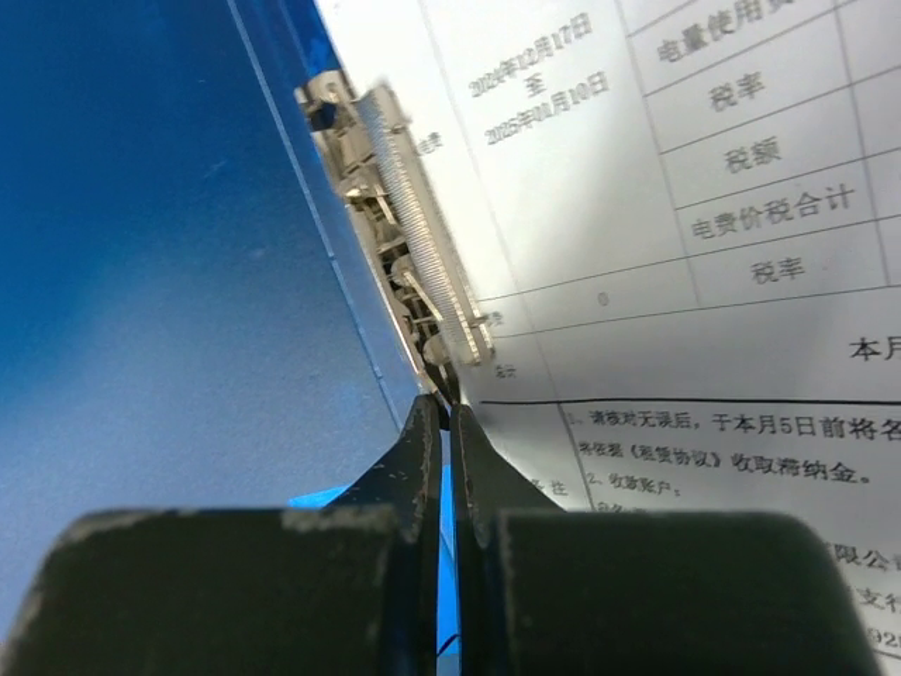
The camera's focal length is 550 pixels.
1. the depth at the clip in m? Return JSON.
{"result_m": 0.138}
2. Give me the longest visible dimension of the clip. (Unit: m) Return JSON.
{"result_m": 0.079}
